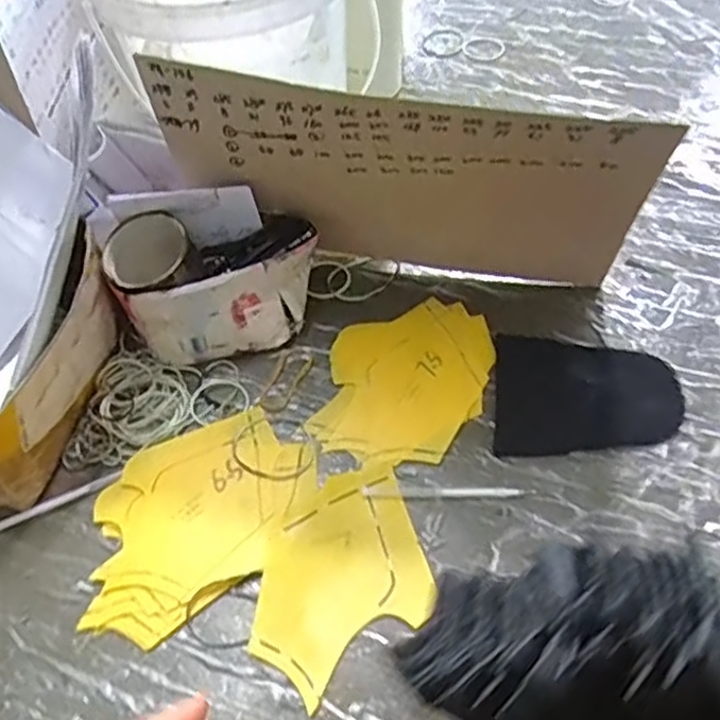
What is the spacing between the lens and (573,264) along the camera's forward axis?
533 mm

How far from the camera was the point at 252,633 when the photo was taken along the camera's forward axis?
1.335ft

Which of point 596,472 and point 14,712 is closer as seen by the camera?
point 14,712

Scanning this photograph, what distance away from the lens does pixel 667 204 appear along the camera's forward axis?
593mm

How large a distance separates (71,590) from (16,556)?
4.8 cm

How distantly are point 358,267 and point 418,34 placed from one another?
352 millimetres

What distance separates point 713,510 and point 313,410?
0.869 ft

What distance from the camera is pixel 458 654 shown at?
22.7 cm

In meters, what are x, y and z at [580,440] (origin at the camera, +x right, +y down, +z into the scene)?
(0.147, 0.054, 0.471)

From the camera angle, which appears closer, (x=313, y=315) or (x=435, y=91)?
(x=313, y=315)

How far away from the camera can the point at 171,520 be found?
1.469 ft

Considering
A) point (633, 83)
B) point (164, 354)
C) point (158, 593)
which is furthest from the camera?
point (633, 83)

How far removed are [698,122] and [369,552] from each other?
20.48 inches

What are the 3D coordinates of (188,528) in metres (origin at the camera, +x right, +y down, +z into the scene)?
(-0.108, 0.106, 0.444)

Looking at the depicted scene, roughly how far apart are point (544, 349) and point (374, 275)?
0.15 metres

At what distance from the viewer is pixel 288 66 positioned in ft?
1.78

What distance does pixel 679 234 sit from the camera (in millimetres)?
572

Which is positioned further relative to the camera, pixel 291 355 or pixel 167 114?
pixel 291 355

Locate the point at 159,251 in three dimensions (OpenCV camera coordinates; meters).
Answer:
(-0.146, -0.079, 0.514)

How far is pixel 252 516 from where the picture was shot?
0.45 m

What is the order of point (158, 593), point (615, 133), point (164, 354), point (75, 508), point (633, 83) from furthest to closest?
point (633, 83), point (164, 354), point (75, 508), point (158, 593), point (615, 133)

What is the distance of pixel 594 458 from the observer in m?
0.46

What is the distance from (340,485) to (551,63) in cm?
52.2
